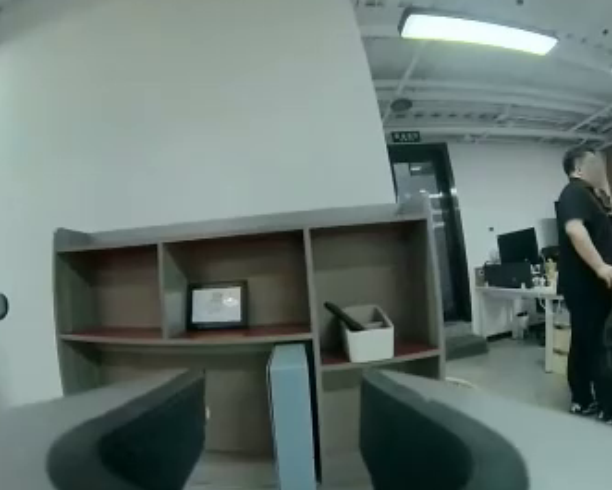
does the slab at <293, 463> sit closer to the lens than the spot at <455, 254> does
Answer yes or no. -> yes
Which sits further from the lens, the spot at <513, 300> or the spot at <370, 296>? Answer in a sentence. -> My answer is the spot at <513, 300>.
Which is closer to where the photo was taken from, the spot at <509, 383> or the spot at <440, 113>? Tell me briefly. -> Closer: the spot at <509, 383>
